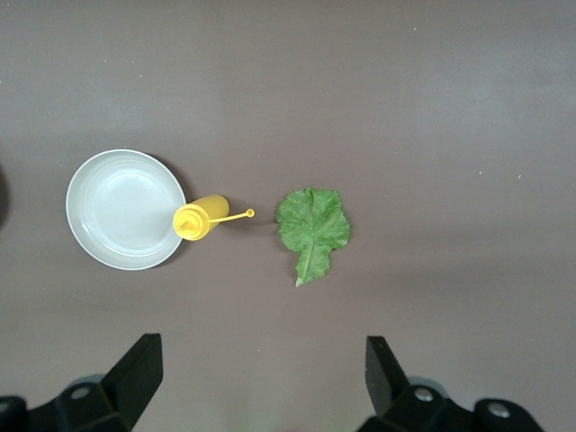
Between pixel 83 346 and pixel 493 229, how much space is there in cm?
75.6

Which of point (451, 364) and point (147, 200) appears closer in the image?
point (147, 200)

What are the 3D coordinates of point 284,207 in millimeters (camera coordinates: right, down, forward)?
(-9, -17, 573)

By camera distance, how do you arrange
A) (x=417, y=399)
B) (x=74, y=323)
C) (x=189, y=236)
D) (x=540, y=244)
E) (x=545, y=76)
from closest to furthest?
1. (x=417, y=399)
2. (x=189, y=236)
3. (x=545, y=76)
4. (x=540, y=244)
5. (x=74, y=323)

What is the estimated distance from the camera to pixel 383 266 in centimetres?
59.8

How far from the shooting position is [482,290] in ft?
1.978

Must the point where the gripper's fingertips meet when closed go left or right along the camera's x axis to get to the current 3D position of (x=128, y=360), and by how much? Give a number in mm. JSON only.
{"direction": "left", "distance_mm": 48}

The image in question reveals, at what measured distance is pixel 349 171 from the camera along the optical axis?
1.872 feet

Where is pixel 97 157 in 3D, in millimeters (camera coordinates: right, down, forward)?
(-305, -96, 548)

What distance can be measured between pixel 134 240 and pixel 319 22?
0.464 metres

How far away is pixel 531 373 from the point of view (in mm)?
630

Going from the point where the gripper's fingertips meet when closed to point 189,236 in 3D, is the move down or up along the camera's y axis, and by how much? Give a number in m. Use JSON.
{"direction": "up", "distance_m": 0.036}

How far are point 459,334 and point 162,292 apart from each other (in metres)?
0.533

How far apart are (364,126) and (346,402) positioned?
1.639 feet

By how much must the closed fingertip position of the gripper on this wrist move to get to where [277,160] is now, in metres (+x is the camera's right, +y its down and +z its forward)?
(-0.010, -0.153, 0.405)

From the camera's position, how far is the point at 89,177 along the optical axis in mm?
563

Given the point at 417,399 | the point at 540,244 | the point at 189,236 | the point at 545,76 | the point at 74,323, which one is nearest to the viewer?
the point at 417,399

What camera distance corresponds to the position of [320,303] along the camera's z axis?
2.006 feet

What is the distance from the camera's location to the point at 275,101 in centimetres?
55.3

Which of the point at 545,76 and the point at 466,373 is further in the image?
the point at 466,373

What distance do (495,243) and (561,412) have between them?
35.7 centimetres

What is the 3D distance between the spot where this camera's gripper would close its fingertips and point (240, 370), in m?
0.528

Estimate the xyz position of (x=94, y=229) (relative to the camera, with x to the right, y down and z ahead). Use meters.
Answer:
(-0.329, 0.019, 0.583)

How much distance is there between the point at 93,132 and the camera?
56.5 centimetres

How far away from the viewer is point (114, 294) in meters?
0.614

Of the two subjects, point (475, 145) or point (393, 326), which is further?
point (393, 326)

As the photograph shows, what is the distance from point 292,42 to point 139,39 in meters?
0.237
